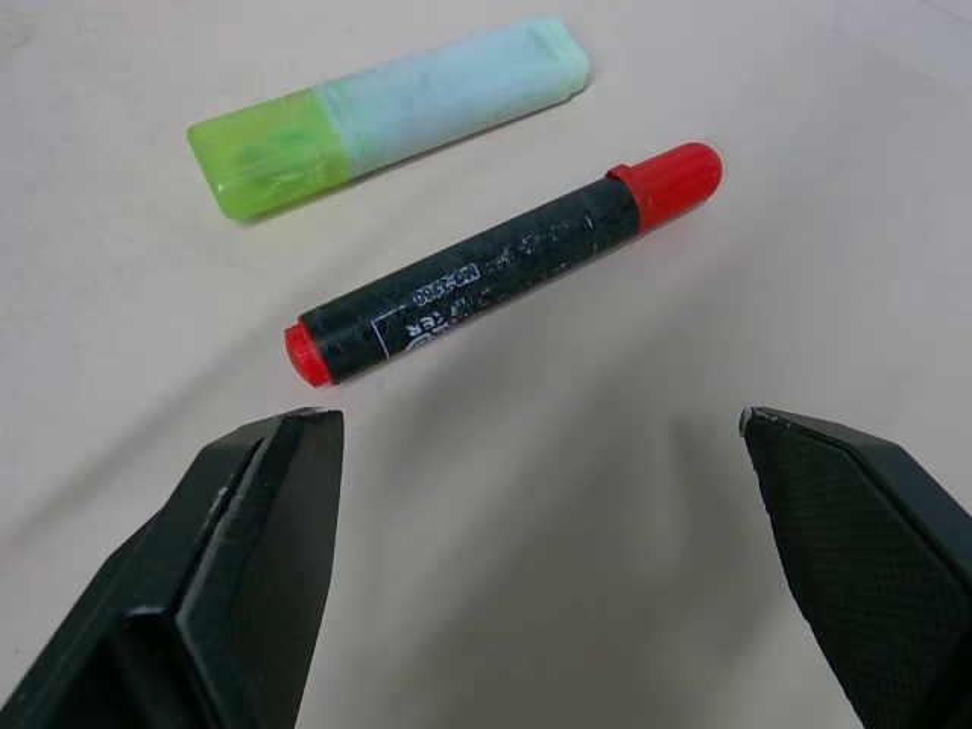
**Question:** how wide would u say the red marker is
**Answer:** I'd estimate 1.8cm.

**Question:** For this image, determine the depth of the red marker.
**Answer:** It's 13.9cm away.

